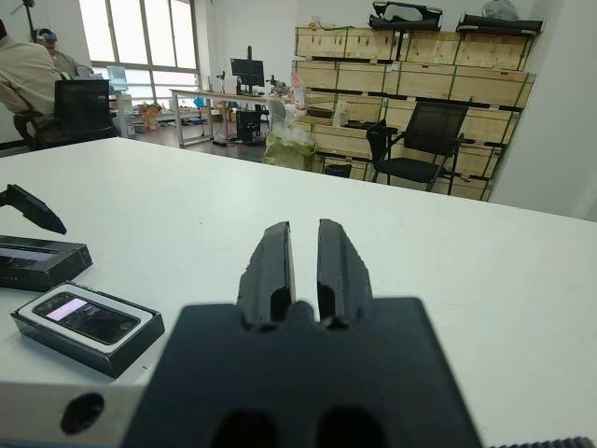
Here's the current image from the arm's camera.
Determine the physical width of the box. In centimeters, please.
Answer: 5.4 centimetres
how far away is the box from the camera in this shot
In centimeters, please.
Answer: 19.2 centimetres
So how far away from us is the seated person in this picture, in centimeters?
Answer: 176.3 centimetres
